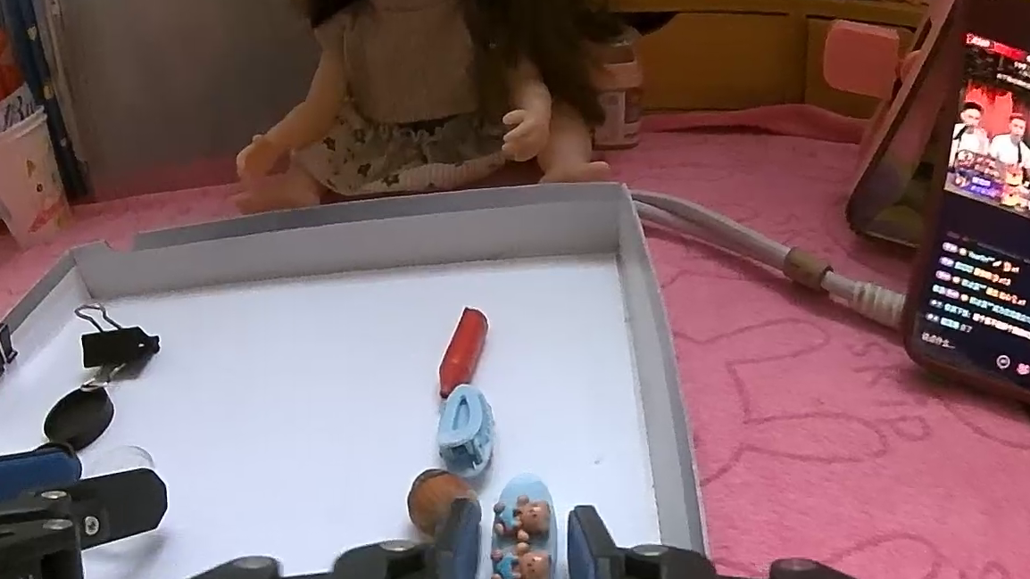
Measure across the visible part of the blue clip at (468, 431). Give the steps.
Actual size ≈ 1.7 cm
Edges: (437, 431), (493, 431)
Size in the image = 493 - 437 = 56 px
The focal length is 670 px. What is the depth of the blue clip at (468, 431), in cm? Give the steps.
Distance = focal length · actual size / size in the image = 670 · 1.7 / 56 = 20.3 cm
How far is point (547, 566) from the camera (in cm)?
16.8
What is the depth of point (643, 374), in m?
0.229
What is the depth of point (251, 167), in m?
0.341
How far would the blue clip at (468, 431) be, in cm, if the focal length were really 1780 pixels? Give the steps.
Distance = focal length · actual size / size in the image = 1780 · 1.7 / 56 = 54.0 cm
